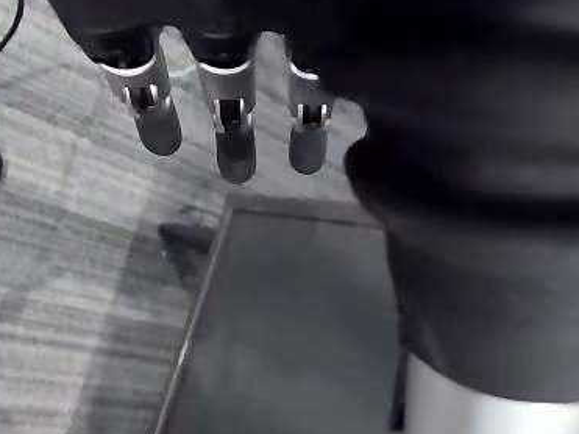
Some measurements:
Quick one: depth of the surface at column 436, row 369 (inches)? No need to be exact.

3

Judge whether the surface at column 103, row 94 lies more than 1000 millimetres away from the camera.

no

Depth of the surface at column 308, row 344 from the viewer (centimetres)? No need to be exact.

31

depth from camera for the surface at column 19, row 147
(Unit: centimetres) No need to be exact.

55

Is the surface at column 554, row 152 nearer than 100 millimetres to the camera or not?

yes

